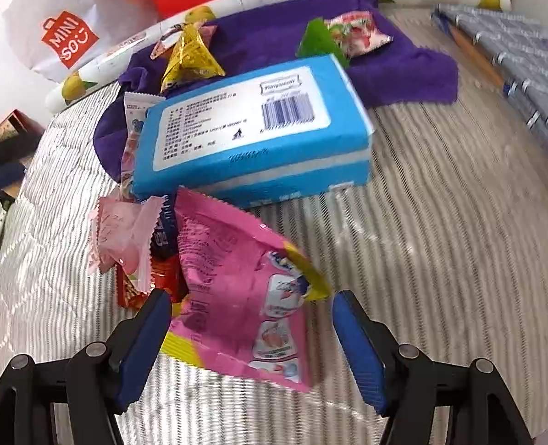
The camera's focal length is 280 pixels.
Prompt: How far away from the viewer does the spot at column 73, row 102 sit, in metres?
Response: 0.381 m

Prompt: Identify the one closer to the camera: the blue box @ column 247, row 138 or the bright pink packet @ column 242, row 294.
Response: the bright pink packet

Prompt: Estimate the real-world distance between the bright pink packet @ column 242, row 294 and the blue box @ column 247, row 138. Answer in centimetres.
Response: 8.7 cm

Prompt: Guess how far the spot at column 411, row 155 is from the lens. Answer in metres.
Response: 0.196 m

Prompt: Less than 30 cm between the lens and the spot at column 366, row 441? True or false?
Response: true

